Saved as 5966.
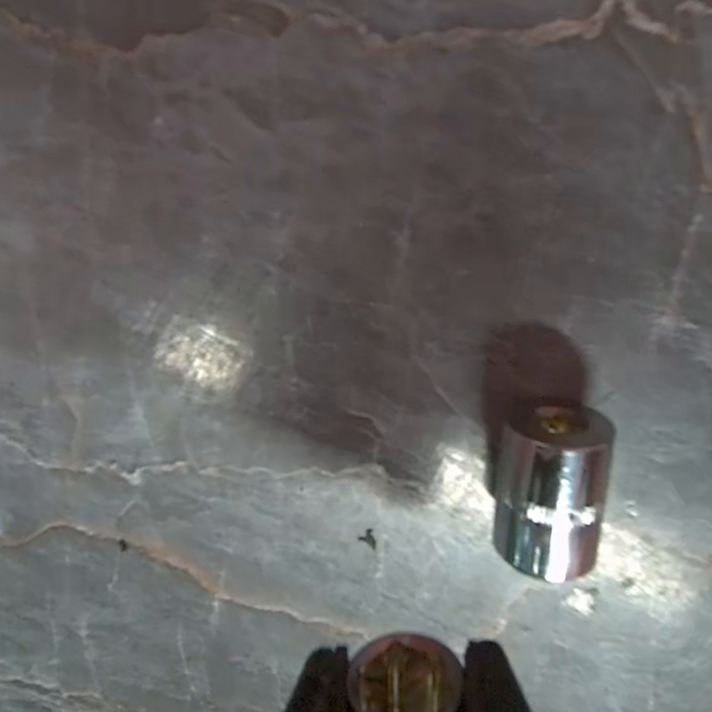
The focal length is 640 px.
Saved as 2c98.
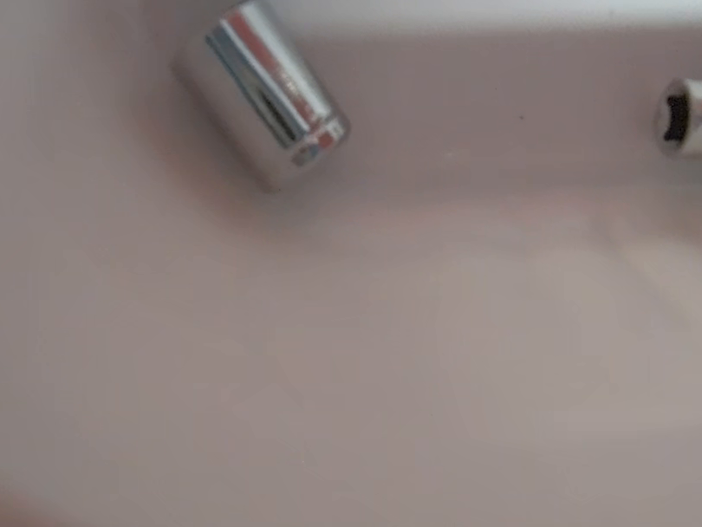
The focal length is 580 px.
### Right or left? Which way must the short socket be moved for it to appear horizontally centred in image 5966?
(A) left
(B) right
A

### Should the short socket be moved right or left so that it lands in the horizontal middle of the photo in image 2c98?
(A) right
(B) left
A

